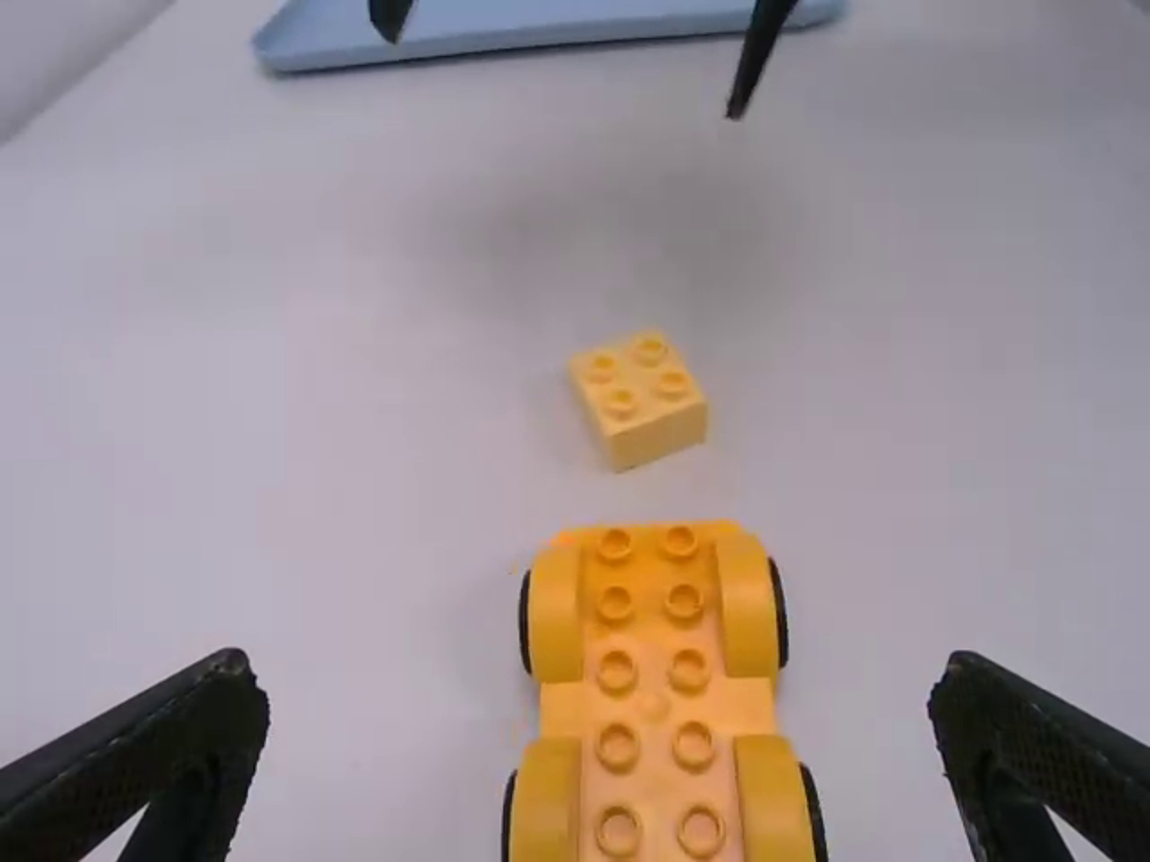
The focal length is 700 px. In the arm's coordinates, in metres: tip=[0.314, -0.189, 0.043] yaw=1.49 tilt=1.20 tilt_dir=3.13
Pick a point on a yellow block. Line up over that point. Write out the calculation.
Yellow block: at (644, 403)
Spot straight below the gripper: (646, 808)
Gap right in the image: about 0.006 m
Gap up in the image: about 0.109 m
Image right, in the arm's axes = (cos(yaw), sin(yaw)) = (cos(1.49), sin(1.49)) = (0.081, 0.997)
Image up, in the arm's axes = (-sin(yaw), cos(yaw)) = (-0.997, 0.081)
Move = gap right * image right + gap up * image up = 0.006 * (0.081, 0.997) + 0.109 * (-0.997, 0.081) = (-0.108, 0.015) m
Target = tip + move = (0.314, -0.189) + (-0.108, 0.015) = (0.206, -0.174) m
Length of the move = sqrt((-0.108)^2 + 0.015^2) = 0.109 m
Lined up to begin with (within 0.02 m)? 0.109 >= 0.02, so no
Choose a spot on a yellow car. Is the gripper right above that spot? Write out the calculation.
Yellow car: at (653, 627)
Spot straight below the gripper: (646, 808)
Gap right in the image: about 0.004 m
Gap up in the image: about 0.038 m
Image right, in the arm's axes = (cos(yaw), sin(yaw)) = (cos(1.49), sin(1.49)) = (0.081, 0.997)
Image up, in the arm's axes = (-sin(yaw), cos(yaw)) = (-0.997, 0.081)
Move = gap right * image right + gap up * image up = 0.004 * (0.081, 0.997) + 0.038 * (-0.997, 0.081) = (-0.038, 0.007) m
Target = tip + move = (0.314, -0.189) + (-0.038, 0.007) = (0.276, -0.182) m
Length of the move = sqrt((-0.038)^2 + 0.007^2) = 0.039 m
Lined up (within 0.02 m)? 0.039 >= 0.02, so no
